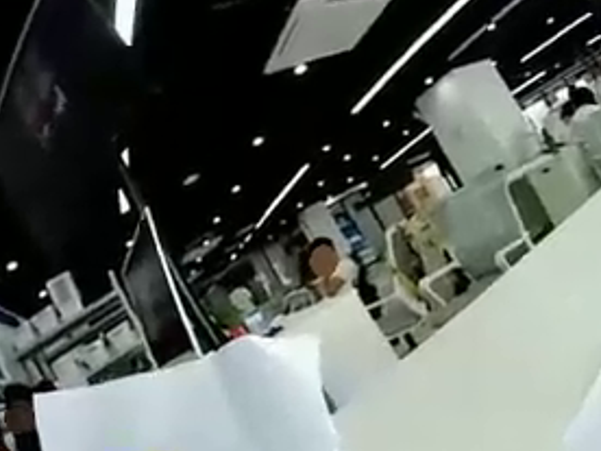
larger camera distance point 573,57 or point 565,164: point 573,57
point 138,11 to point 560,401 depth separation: 6.3 feet
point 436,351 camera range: 1.8 feet
